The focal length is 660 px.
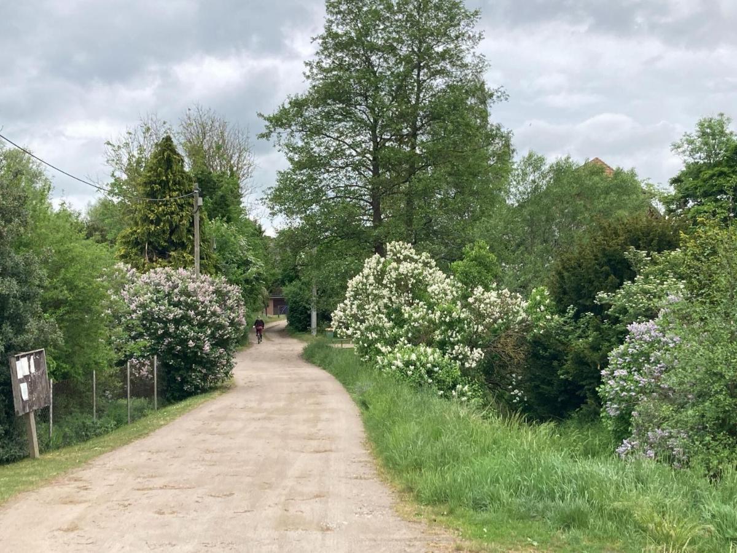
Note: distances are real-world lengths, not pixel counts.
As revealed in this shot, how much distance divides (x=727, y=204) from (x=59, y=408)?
17107 millimetres

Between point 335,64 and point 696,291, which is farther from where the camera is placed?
point 335,64

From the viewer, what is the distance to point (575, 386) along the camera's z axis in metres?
17.0

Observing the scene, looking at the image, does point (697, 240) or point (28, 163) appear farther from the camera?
point (28, 163)

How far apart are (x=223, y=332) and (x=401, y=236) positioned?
34.5 feet

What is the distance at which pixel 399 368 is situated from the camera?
1797cm

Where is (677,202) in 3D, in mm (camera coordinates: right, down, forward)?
(16747, -4008, 35812)

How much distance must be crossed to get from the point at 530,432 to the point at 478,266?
14960mm

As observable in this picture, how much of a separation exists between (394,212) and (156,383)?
15.8 meters

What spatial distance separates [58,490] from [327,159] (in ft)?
77.5

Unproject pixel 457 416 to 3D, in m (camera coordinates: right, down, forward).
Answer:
(1.45, 2.26, 10.72)

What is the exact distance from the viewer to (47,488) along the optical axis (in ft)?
27.9

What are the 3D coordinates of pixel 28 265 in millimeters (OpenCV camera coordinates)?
(-6217, -197, 12094)

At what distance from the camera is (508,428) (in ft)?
32.7

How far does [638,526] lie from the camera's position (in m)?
5.81

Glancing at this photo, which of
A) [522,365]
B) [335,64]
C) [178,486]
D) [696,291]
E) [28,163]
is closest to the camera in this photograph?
[178,486]

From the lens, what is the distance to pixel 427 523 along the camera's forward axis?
6543 millimetres

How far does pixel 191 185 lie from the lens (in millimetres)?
34750

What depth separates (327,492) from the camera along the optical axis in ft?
26.1

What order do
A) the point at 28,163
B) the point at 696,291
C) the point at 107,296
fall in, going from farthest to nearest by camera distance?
the point at 28,163
the point at 107,296
the point at 696,291

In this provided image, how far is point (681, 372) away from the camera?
9273 millimetres

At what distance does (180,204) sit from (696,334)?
91.5 ft

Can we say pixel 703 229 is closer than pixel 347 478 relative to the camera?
No
